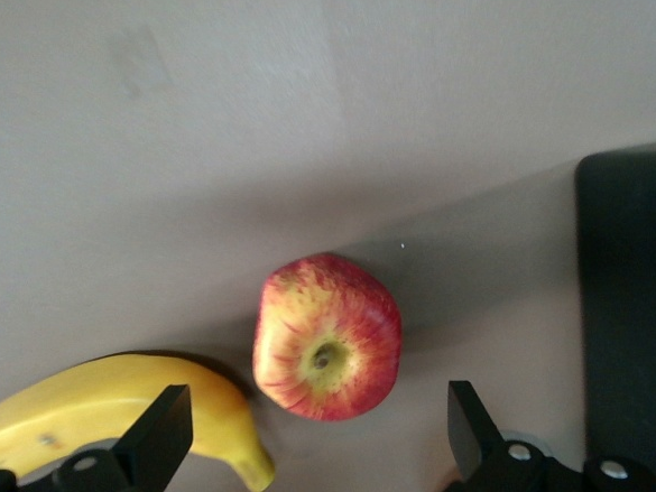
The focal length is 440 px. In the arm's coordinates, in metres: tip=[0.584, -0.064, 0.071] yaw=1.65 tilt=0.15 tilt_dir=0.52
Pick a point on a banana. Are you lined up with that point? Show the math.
Banana: pixel (111, 409)
Spot straight below the gripper: (322, 363)
Offset right in the picture ~ -0.103 m
Offset up in the picture ~ -0.032 m
Picture right, in the arm's axes = (cos(yaw), sin(yaw)) = (cos(1.65), sin(1.65)) = (-0.079, 0.997)
Picture up, in the arm's axes = (-sin(yaw), cos(yaw)) = (-0.997, -0.079)
Move = offset right * picture right + offset up * picture up = -0.103 * (-0.079, 0.997) + (-0.032) * (-0.997, -0.079) = (0.040, -0.100) m
Goal = tip + move = (0.584, -0.064) + (0.040, -0.100) = (0.624, -0.164) m
Distance to move = sqrt(0.040**2 + (-0.100)**2) = 0.108 m
Lined up (within 0.02 m)? 0.108 >= 0.02, so no
